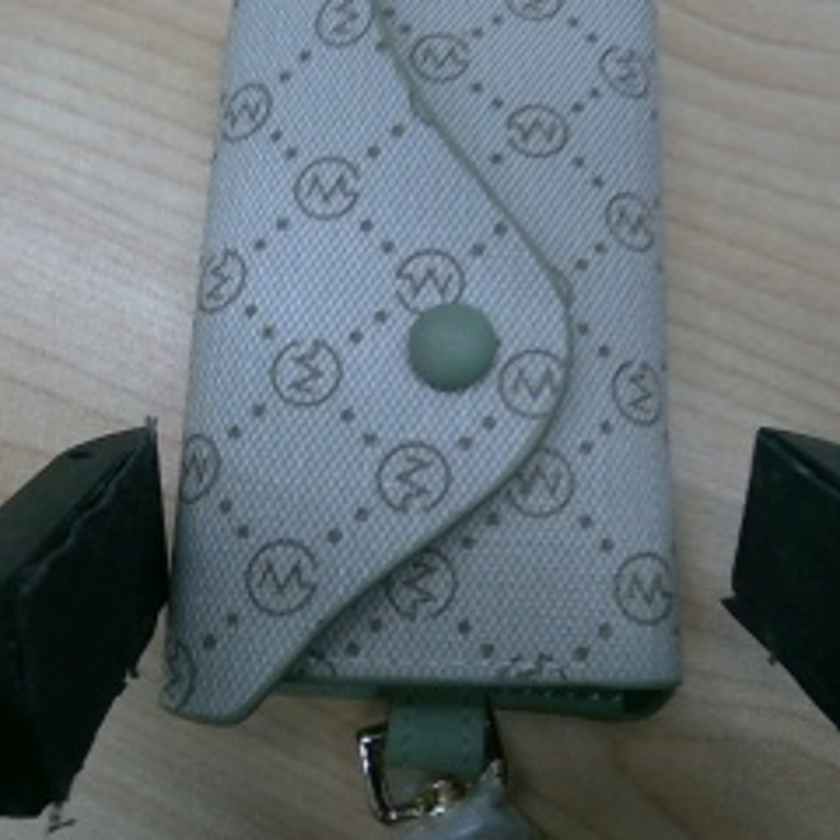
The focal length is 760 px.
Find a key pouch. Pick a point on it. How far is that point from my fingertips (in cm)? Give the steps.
Where the fingertips would meet: pixel (446, 478), depth: about 11.2 cm
Key pouch: pixel (428, 351), depth: about 9.0 cm
Forward = object depth - fingertip depth = 9.0 - 11.2 = -2.2 cm
Right of the fingertips: about -0.4 cm
Down from the fingertips: about -1.7 cm
Distance = sqrt(forward^2 + right^2 + down^2) = sqrt((-2.2)^2 + (-0.4)^2 + (-1.7)^2) = 2.8 cm
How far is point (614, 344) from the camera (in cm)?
9.6
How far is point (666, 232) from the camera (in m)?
0.123
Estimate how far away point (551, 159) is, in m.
0.101
